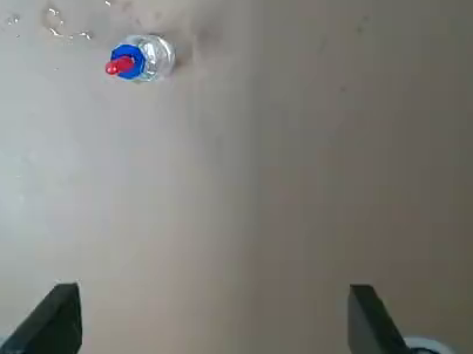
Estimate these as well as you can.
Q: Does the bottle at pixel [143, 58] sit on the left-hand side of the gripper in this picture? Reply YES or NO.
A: YES
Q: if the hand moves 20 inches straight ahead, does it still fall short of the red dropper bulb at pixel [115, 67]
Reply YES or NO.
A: NO
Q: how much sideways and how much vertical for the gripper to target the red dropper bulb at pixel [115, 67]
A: left 4.6 inches, then up 3.3 inches
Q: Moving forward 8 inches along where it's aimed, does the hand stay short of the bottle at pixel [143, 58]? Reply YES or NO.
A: YES
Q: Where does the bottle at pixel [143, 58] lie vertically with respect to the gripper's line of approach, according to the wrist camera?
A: up 3.7 inches
